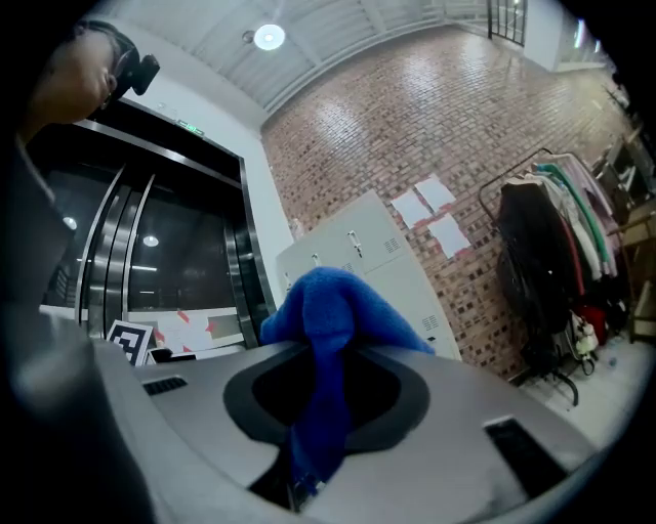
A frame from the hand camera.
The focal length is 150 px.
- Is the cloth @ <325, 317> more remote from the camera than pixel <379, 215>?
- no
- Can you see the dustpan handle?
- no
